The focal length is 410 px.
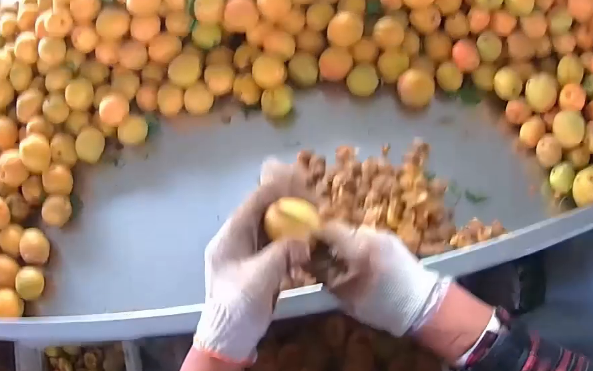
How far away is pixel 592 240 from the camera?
0.56 metres

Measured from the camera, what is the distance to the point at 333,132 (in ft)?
1.84

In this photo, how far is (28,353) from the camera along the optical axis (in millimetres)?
768

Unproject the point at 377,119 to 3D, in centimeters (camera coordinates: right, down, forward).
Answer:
(11.4, -9.1, 56.7)

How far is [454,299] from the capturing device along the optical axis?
321mm

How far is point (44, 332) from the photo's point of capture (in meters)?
0.43

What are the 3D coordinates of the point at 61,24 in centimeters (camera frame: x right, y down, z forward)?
(-37.2, -24.9, 53.8)

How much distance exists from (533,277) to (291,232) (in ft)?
2.50

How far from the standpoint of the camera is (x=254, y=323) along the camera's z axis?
0.32m

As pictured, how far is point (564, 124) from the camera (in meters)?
0.46

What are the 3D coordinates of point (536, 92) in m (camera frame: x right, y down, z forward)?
(0.325, -0.117, 0.477)

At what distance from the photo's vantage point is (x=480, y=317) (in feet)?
1.01

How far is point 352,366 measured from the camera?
0.60 m
